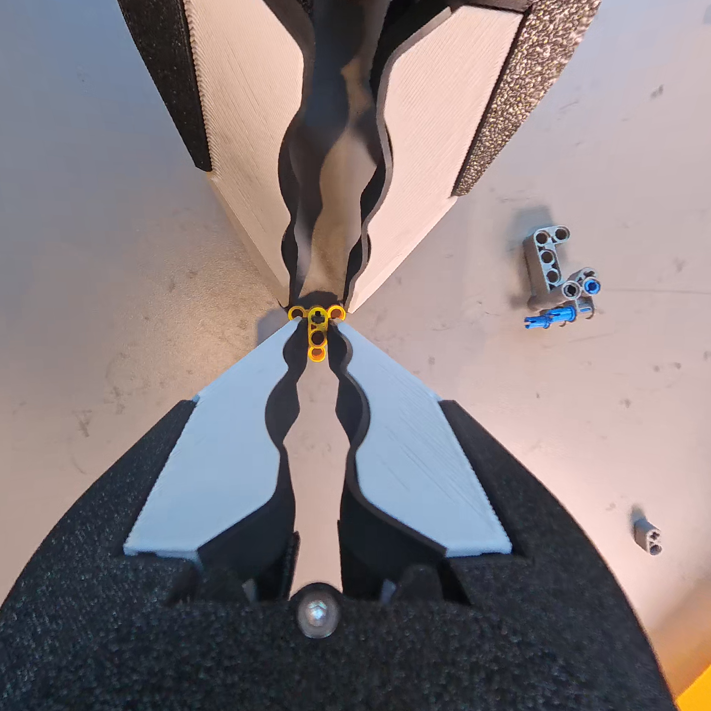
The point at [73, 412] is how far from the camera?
Looks like 162 mm.
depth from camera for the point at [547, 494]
75 mm or so.
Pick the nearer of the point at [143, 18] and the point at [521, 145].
The point at [143, 18] is closer to the camera.
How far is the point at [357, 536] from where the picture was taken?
The camera is 74 mm from the point at [357, 536].
